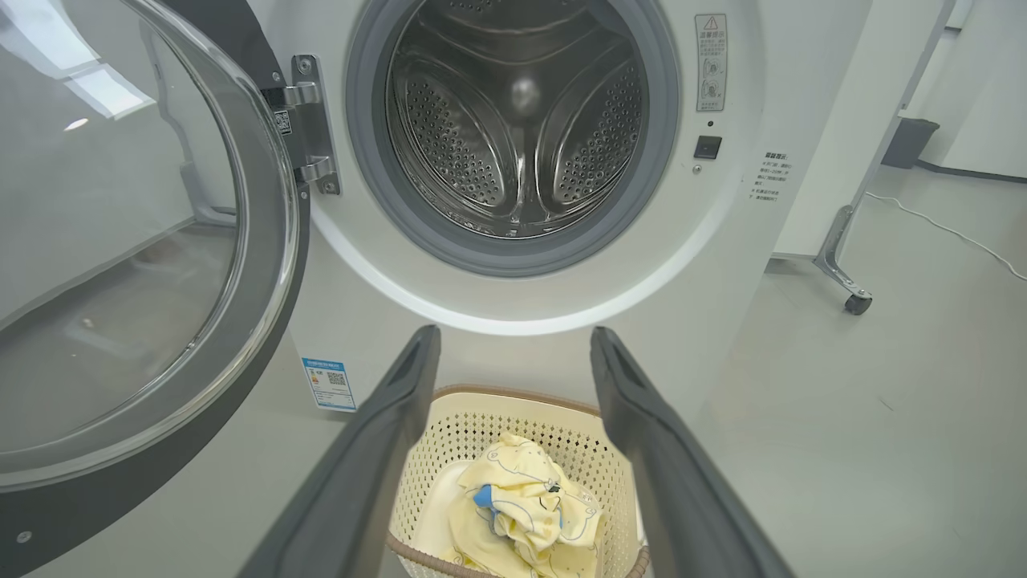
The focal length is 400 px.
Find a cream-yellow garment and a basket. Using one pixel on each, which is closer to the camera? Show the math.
Cream-yellow garment: at (525, 514), depth ≈ 39.7 cm
Basket: at (479, 412), depth ≈ 54.7 cm
Comparison: 39.7 < 54.7
Closer to the camera: cream-yellow garment
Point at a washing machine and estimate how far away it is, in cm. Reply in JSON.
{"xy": [355, 171], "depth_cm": 42.8}
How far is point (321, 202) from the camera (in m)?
0.447
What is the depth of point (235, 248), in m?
0.312
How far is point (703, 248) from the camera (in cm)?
41.3
